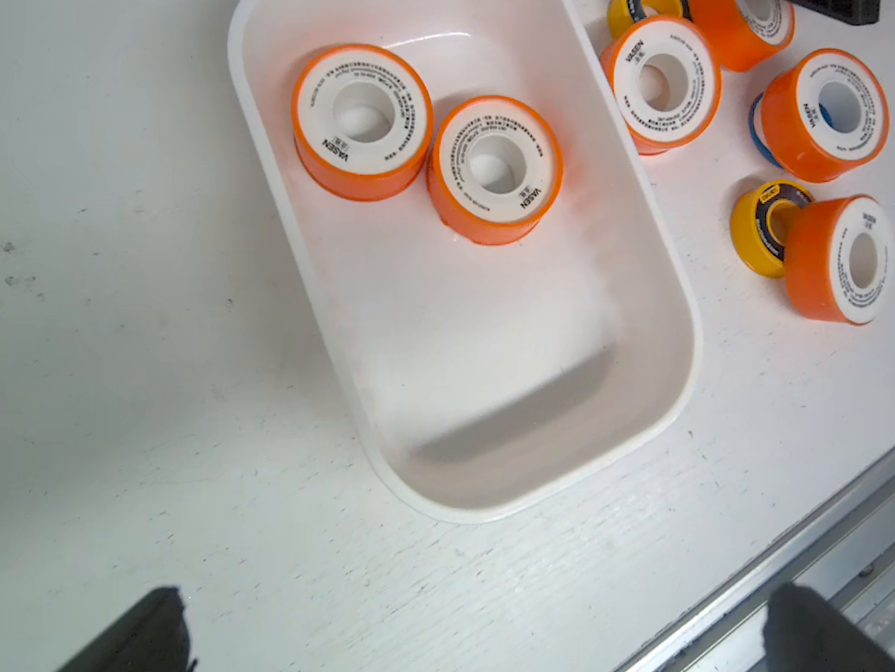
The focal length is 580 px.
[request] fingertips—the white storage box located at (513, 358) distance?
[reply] 0.22 m
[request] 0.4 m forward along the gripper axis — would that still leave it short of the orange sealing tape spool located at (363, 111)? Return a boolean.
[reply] false
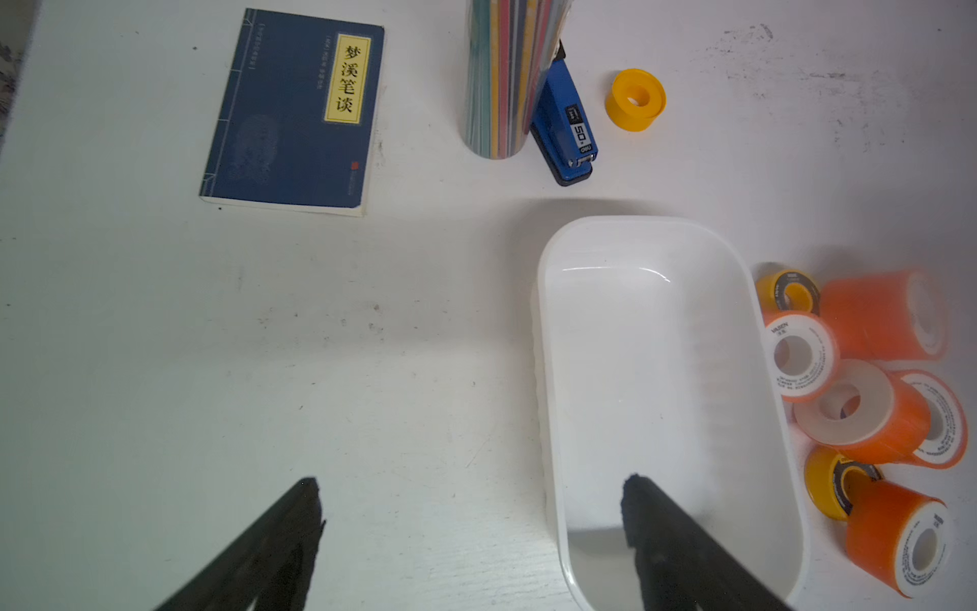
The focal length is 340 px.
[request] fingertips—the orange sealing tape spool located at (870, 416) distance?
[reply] 0.32 m
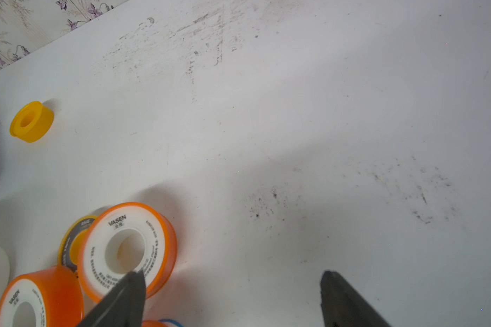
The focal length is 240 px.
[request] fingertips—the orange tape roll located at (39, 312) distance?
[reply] 0.18 m
